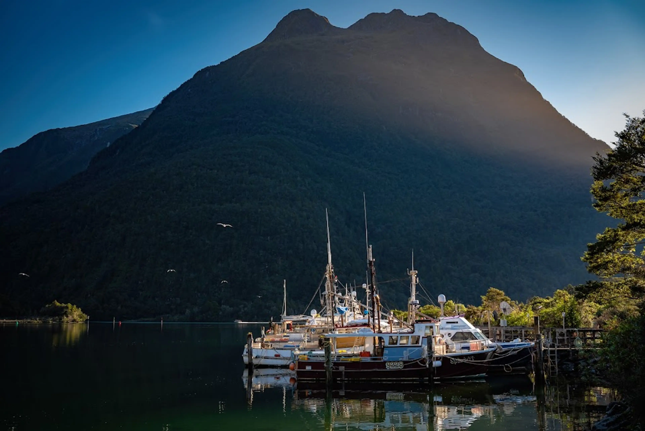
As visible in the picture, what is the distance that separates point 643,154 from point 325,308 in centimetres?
3646

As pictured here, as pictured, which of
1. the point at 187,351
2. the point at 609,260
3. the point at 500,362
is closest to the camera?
the point at 609,260

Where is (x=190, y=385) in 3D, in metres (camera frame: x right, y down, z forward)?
(-7.59, 9.80, 35.41)

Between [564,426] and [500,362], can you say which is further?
[500,362]

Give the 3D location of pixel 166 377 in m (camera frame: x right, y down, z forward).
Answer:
(-9.92, 10.30, 39.12)

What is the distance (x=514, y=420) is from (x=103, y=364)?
33396 mm

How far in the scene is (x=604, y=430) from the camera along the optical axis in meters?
20.1

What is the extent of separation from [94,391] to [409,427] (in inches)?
720

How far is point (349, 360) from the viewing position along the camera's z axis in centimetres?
3409

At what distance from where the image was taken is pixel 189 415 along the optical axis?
25859 millimetres

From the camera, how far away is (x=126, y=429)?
2334 cm

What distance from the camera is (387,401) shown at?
29500mm

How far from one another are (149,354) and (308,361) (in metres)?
25.7

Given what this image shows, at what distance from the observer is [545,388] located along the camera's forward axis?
32125 mm

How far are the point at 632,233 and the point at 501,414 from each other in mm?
10261

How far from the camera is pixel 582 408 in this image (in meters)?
26.0

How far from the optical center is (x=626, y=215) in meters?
27.6

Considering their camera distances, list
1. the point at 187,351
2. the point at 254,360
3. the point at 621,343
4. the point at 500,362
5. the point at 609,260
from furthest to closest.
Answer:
1. the point at 187,351
2. the point at 254,360
3. the point at 500,362
4. the point at 609,260
5. the point at 621,343

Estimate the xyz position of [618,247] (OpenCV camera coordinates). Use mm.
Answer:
(14016, 1502, 29031)

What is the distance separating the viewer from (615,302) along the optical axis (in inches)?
1350

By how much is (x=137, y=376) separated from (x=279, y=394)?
11.8 m

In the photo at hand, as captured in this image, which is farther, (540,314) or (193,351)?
(193,351)

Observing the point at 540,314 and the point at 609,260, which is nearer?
the point at 609,260
